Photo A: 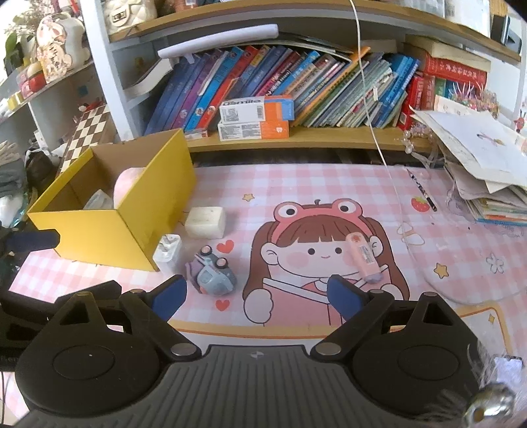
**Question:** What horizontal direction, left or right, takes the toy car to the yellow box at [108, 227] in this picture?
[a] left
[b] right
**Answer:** [a]

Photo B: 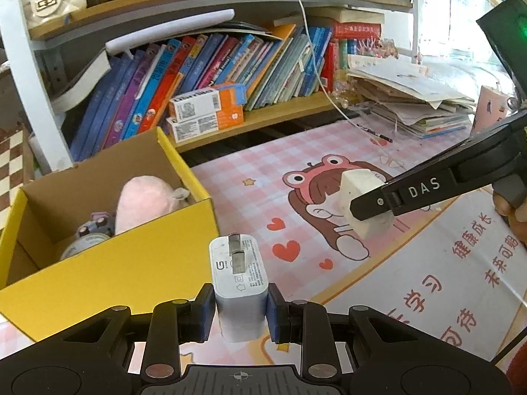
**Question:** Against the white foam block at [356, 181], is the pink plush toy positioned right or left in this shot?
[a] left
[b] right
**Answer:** [a]

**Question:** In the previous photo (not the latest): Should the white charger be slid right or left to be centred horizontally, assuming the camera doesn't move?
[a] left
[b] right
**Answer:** [b]

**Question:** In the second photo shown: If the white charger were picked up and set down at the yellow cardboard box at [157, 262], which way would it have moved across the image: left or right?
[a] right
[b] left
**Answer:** [b]

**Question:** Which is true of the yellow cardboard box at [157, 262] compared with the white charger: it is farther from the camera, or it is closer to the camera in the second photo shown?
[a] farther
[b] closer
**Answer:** [a]

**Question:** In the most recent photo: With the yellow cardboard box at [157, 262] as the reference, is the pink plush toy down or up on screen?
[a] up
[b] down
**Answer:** [a]

